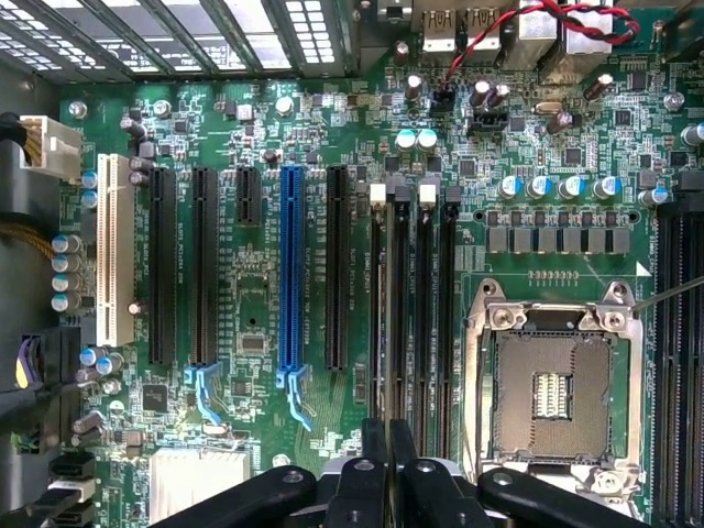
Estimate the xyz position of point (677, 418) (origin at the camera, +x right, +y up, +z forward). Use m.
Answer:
(0.141, -0.065, 0.186)

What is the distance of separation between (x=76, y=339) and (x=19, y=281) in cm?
3.5

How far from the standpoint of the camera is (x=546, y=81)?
18.8 centimetres

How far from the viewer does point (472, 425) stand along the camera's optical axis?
19.3 centimetres

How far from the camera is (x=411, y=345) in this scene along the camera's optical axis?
0.194 meters

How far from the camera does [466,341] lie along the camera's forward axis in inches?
7.59

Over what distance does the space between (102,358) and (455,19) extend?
0.217 m

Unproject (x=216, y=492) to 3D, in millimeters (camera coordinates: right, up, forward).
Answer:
(-62, -102, 197)

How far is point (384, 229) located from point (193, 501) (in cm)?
15.1

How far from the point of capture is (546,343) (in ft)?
0.623

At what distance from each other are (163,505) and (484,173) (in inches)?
8.21

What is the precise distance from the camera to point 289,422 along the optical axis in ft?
0.658

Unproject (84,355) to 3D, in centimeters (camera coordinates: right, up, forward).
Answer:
(-12.3, -4.0, 19.8)

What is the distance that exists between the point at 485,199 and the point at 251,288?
11.4 cm

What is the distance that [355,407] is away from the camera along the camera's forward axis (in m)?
0.198

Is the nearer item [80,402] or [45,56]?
[45,56]

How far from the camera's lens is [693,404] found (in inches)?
7.28

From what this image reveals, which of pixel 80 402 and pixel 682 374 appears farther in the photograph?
pixel 80 402

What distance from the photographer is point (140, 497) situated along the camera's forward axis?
0.677ft
